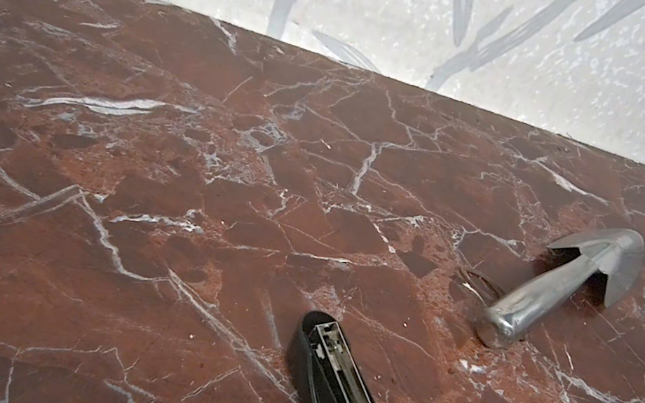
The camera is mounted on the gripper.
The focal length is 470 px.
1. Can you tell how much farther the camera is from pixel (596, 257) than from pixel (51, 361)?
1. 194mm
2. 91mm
1. 194mm
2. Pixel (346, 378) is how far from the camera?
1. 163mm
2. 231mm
2. 231mm
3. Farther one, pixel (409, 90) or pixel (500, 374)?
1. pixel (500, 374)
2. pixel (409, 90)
2. pixel (409, 90)
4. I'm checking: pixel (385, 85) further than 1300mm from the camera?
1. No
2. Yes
1. No
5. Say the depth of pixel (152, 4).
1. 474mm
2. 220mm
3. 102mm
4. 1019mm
1. 474mm
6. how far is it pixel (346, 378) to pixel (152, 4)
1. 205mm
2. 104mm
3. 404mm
3. 404mm
